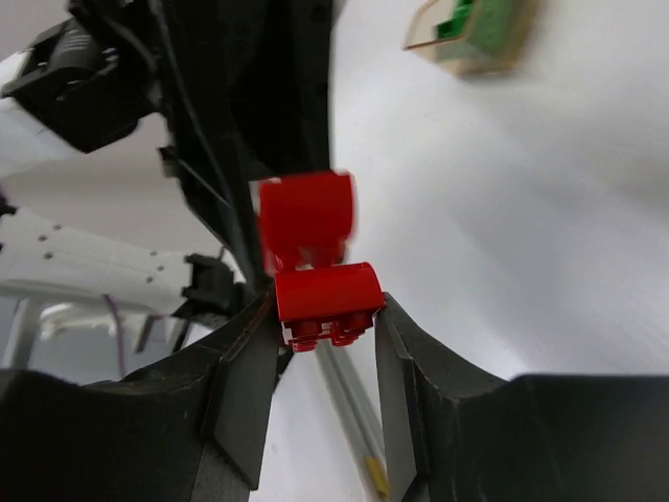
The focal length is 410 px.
the orange-tan container at pixel <484, 53> observed depth: 32.8 centimetres.
the red curved-top brick at pixel <326, 295> z distance from camera: 12.7 centimetres.
distance camera to point <147, 109>: 25.1 centimetres.
